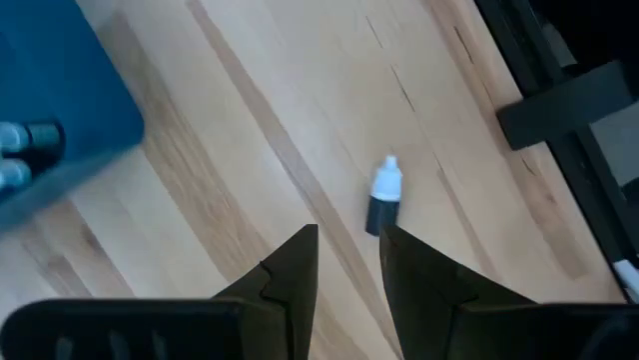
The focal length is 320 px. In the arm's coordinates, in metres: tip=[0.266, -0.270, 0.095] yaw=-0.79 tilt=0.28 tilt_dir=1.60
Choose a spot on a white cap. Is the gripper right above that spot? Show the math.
White cap: at (384, 195)
Where the gripper would land: (370, 191)
Gap right in the picture ≈ 0.008 m
Gap up in the picture ≈ -0.001 m
Picture right, in the arm's axes = (cos(yaw), sin(yaw)) = (cos(-0.79), sin(-0.79)) = (0.704, -0.710)
Picture up, in the arm's axes = (-sin(yaw), cos(yaw)) = (0.710, 0.704)
Move = gap right * picture right + gap up * picture up = 0.008 * (0.704, -0.710) + (-0.001) * (0.710, 0.704) = (0.005, -0.006) m
New position = tip + move = (0.266, -0.270) + (0.005, -0.006) = (0.271, -0.276) m
Distance to move = sqrt(0.005^2 + (-0.006)^2) = 0.008 m
Lined up (within 0.02 m)? 0.008 < 0.02, so yes
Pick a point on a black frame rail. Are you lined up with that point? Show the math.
Black frame rail: at (559, 100)
Where the gripper would land: (370, 191)
Gap right in the picture ≈ 0.098 m
Gap up in the picture ≈ 0.052 m
Picture right, in the arm's axes = (cos(yaw), sin(yaw)) = (cos(-0.79), sin(-0.79)) = (0.704, -0.710)
Picture up, in the arm's axes = (-sin(yaw), cos(yaw)) = (0.710, 0.704)
Move = gap right * picture right + gap up * picture up = 0.098 * (0.704, -0.710) + 0.052 * (0.710, 0.704) = (0.106, -0.033) m
New position = tip + move = (0.266, -0.270) + (0.106, -0.033) = (0.372, -0.303) m
Distance to move = sqrt(0.106^2 + (-0.033)^2) = 0.111 m
Lined up (within 0.02 m)? 0.111 >= 0.02, so no
